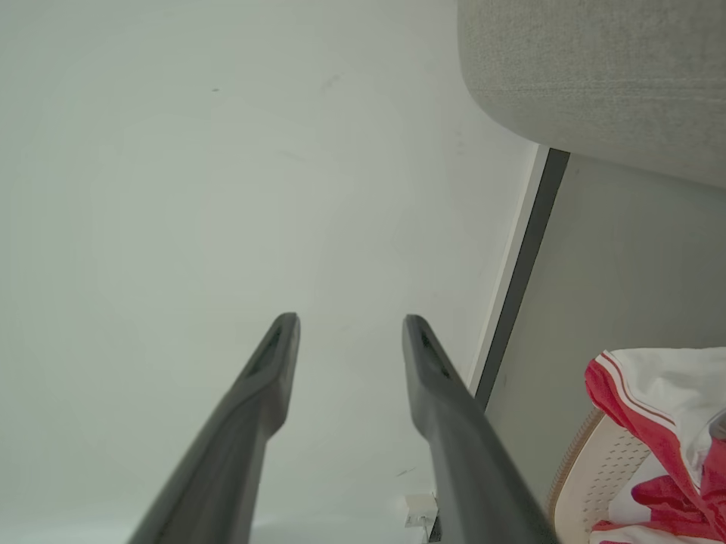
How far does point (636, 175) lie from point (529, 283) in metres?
0.289

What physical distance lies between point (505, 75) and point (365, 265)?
0.450m

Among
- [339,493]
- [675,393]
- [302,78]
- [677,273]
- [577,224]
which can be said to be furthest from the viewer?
[339,493]

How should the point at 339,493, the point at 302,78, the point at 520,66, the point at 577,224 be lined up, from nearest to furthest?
the point at 520,66, the point at 302,78, the point at 577,224, the point at 339,493

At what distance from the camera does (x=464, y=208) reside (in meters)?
0.695

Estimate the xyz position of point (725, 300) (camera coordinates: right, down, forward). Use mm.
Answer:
(421, 32, 421)

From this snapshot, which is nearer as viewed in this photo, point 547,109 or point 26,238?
point 547,109

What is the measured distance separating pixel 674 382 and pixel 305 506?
0.974 meters

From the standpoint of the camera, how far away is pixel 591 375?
0.383 metres

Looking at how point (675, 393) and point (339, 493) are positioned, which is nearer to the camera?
point (675, 393)

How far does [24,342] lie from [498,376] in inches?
39.06

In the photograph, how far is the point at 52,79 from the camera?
507 millimetres

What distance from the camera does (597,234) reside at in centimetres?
61.7

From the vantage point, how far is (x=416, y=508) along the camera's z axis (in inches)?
39.12

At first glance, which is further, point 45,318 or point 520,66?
point 45,318

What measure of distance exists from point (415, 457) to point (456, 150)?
0.772 m

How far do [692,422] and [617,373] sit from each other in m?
0.088

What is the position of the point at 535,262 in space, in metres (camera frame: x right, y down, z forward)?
(0.351, -0.019, 0.767)

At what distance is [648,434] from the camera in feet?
1.116

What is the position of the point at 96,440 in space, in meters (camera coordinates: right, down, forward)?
(-0.599, 0.377, 0.772)

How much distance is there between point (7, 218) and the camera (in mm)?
564

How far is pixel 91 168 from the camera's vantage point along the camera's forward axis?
0.562 metres

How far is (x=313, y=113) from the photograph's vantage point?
1.924 ft
